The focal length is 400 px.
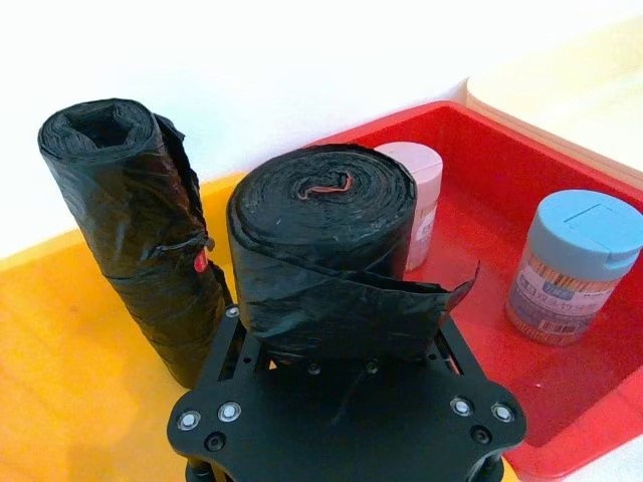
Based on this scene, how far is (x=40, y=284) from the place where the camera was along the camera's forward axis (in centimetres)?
25.0

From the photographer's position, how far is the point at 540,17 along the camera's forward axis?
39.8 cm

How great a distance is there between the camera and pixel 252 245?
0.09 meters

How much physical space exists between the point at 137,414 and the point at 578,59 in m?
0.57

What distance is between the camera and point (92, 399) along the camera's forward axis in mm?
243

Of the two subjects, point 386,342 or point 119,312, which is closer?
point 386,342

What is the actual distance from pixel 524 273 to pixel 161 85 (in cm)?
24.1

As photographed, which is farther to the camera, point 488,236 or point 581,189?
point 488,236

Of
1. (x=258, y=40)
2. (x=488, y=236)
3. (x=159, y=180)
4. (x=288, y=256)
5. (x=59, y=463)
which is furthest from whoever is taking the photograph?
(x=488, y=236)

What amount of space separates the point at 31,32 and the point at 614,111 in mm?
599

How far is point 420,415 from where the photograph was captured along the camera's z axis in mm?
96

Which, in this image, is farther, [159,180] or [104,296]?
[104,296]

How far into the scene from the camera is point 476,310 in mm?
275

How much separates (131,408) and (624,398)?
10.00 inches

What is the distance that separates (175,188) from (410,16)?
0.25 m

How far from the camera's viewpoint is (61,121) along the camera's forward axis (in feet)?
0.49

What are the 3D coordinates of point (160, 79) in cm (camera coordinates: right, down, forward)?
(-9.2, -9.4, 22.6)

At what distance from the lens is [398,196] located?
0.324ft

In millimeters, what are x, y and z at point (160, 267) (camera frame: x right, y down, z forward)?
(-72, 11, 178)

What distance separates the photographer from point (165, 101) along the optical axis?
233mm

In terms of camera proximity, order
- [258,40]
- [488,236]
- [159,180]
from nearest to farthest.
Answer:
1. [159,180]
2. [258,40]
3. [488,236]

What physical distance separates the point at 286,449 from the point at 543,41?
48.9 centimetres

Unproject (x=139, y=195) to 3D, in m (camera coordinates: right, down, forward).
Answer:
(-0.069, -0.018, 0.149)
